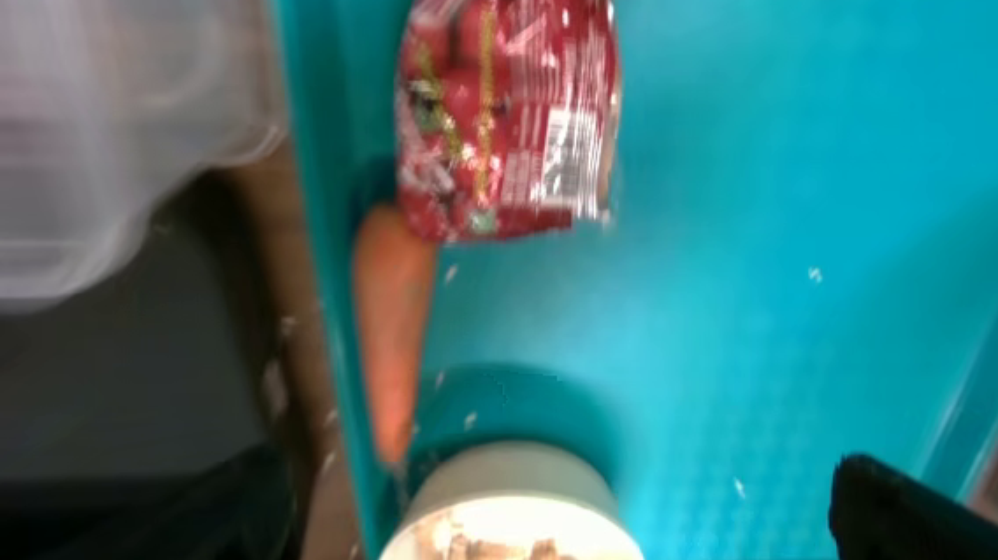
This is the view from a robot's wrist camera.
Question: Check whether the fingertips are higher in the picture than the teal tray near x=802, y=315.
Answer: Nope.

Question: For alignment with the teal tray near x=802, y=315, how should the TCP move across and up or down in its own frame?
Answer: Go 10.4 centimetres right and 5.2 centimetres down.

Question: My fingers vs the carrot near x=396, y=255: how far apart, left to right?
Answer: Just about 5.7 centimetres left.

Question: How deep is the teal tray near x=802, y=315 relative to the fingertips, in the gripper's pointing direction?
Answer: 14.3 centimetres from the fingertips.

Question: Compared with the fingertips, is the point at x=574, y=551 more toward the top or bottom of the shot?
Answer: The point at x=574, y=551 is nearer the bottom of the shot than the fingertips.

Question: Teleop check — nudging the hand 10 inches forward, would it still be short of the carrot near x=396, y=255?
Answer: Nope.

